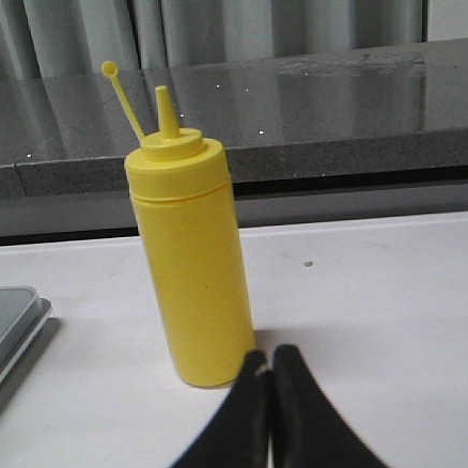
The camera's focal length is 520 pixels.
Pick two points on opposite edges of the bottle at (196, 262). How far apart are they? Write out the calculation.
True size ~ 20.3 cm
Edges: (158, 87), (224, 384)
Apparent size = sqrt((224 - 158)**2 + (384 - 87)**2) = 304 px
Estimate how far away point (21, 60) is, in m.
1.119
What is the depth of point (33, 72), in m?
1.143
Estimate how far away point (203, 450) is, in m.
0.075
